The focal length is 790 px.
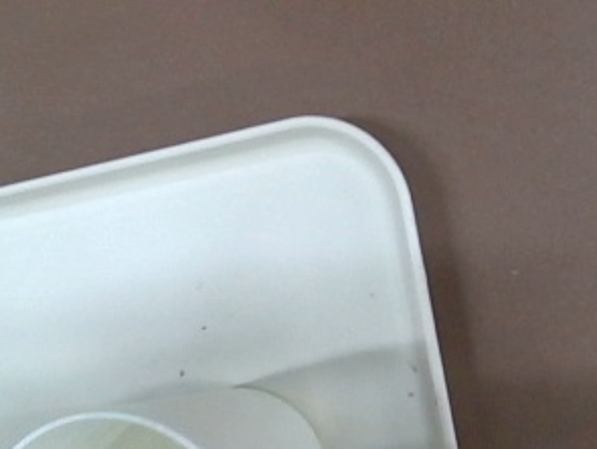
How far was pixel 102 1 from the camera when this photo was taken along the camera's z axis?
0.927 ft

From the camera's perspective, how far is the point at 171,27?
0.900 feet

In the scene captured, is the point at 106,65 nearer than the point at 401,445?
No

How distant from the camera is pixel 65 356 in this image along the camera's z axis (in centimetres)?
28.5

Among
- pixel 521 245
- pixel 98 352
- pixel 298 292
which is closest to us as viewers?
pixel 521 245

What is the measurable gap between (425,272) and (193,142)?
0.09 m

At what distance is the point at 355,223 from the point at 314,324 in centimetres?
3.5

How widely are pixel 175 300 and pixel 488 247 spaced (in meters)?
0.11

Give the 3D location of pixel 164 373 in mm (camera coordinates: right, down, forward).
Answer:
(-45, 50, 272)

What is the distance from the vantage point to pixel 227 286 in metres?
0.26

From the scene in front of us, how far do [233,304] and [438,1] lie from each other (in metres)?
0.12

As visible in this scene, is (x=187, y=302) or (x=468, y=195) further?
(x=187, y=302)

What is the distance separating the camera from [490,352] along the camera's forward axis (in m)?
0.24

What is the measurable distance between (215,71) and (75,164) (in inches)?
2.39

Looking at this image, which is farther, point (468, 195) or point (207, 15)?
point (207, 15)

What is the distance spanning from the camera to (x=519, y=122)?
0.24 metres

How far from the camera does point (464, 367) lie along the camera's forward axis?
241mm

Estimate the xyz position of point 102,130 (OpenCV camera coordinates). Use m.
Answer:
(-0.067, -0.033, 0.282)

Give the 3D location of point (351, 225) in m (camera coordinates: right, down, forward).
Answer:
(0.017, 0.000, 0.250)

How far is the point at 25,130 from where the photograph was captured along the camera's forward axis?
0.958ft

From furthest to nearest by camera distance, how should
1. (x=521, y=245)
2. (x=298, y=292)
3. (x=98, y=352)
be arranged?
(x=98, y=352) → (x=298, y=292) → (x=521, y=245)

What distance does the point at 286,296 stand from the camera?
257 mm

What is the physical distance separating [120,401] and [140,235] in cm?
5.8
